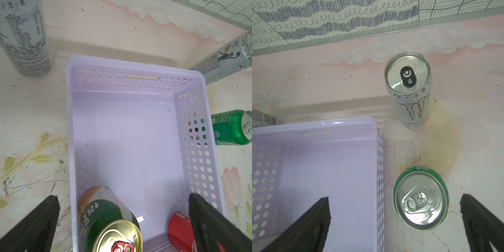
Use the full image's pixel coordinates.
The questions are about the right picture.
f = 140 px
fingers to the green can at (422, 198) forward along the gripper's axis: 4.1 cm
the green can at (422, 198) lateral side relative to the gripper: right
